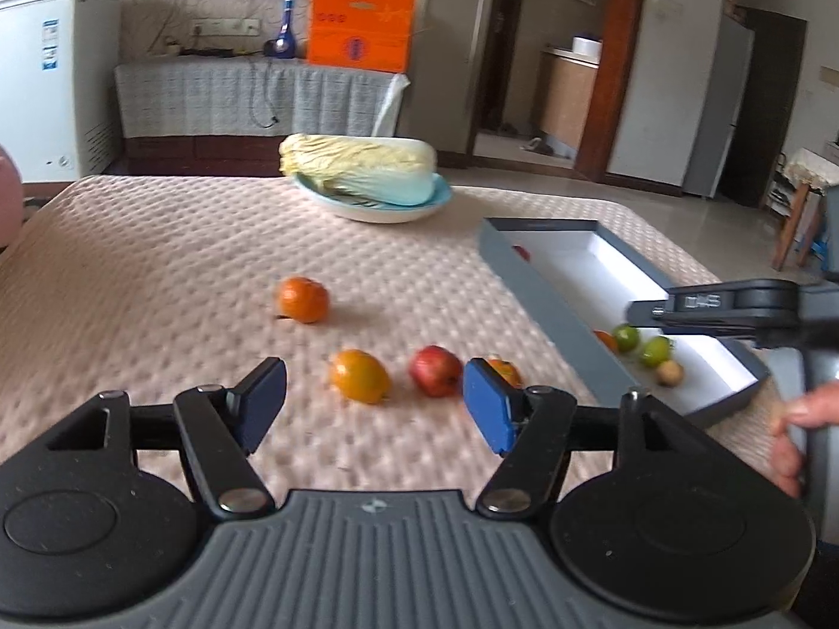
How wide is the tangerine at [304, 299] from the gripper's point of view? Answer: 44 millimeters
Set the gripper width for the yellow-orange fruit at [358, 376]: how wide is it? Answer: 41 millimeters
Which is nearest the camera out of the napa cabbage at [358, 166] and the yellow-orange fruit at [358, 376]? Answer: the yellow-orange fruit
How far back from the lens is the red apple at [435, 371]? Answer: 289 millimeters
